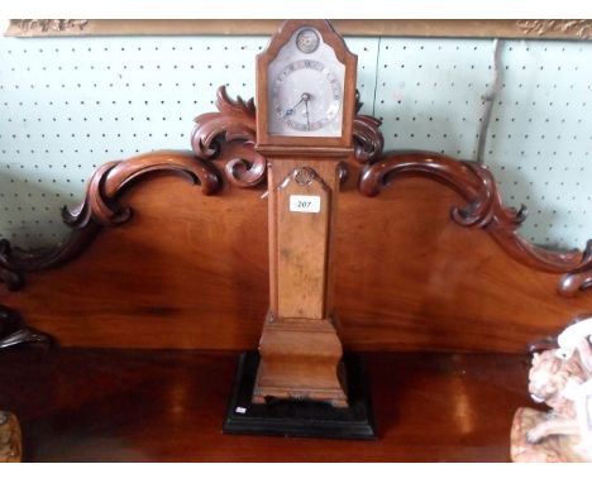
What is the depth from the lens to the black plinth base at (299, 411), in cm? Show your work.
Edges: (231, 395), (371, 400)
Actual span parallel to the image plane ≈ 24.4 cm
Apparent span = √((371 - 231)² + (400 - 395)²) = 140 px
Focal length ≈ 530 px
Depth = focal length · actual span / apparent span = 530 · 24.4 / 140 = 92.4 cm
